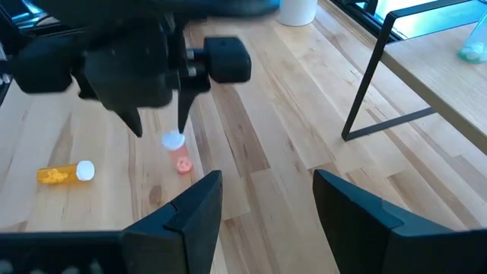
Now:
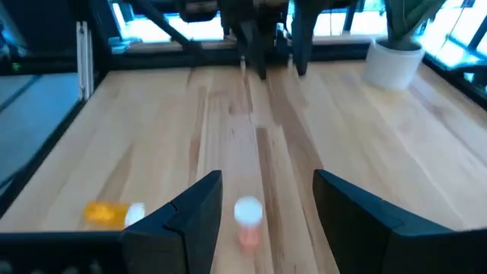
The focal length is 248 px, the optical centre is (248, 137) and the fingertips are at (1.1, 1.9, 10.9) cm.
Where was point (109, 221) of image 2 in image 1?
[63, 181]
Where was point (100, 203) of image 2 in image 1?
[51, 167]
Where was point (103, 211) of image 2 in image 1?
[56, 174]
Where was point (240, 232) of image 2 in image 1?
[174, 161]
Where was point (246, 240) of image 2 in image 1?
[181, 165]
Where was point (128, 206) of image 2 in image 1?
[77, 164]
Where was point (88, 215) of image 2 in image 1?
[43, 178]
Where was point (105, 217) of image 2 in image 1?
[59, 178]
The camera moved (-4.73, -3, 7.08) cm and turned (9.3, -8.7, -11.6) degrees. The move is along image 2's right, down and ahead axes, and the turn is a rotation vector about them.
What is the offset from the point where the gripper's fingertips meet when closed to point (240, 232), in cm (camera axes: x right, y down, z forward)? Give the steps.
Match in image 1: (174, 161)
Lens distortion: small
Without the rotation = (174, 161) rotated by (-9.3, 8.7, 11.6) degrees = (205, 189)
Disparity in y = 189 − 232 = -43 px
Pixels from centre = 189 − 137 = 52 px
Depth = (focal length × move down − pixels from centre × move ahead) / disparity = (248 × (-3) − 52 × 7.08) / (-43) = (-744 − 368.16) / (-43) = -1112.16 / (-43) = 25.9 cm
Right of the camera = (x − centre x) × depth / focal length = (240 − 248) × 25.9 / 248 = -0.8 cm
Down from the camera = (y − centre y) × depth / focal length = (232 − 137) × 25.9 / 248 = 9.9 cm
Offset = (right, down, depth) − fingertips = (-0.8, 9.9, 25.9) − (1.1, 1.9, 10.9) = (-1.9, 8.0, 15.0) cm
If I closed now, would that point be between the fingertips? no
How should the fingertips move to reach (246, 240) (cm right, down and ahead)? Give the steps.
Match in image 1: (181, 165)
Lens distortion: small
Without the rotation = (181, 165) rotated by (-9.3, 8.7, 11.6) degrees = (210, 195)
Disparity in y = 195 − 240 = -45 px
Pixels from centre = 195 − 137 = 58 px
Depth = (focal length × move down − pixels from centre × move ahead) / disparity = (248 × (-3) − 58 × 7.08) / (-45) = (-744 − 410.64) / (-45) = -1154.64 / (-45) = 25.7 cm
Right of the camera = (x − centre x) × depth / focal length = (246 − 248) × 25.7 / 248 = -0.2 cm
Down from the camera = (y − centre y) × depth / focal length = (240 − 137) × 25.7 / 248 = 10.7 cm
Offset = (right, down, depth) − fingertips = (-0.2, 10.7, 25.7) − (1.1, 1.9, 10.9) = (-1.3, 8.8, 14.8) cm
If I closed now, would that point be between the fingertips? no
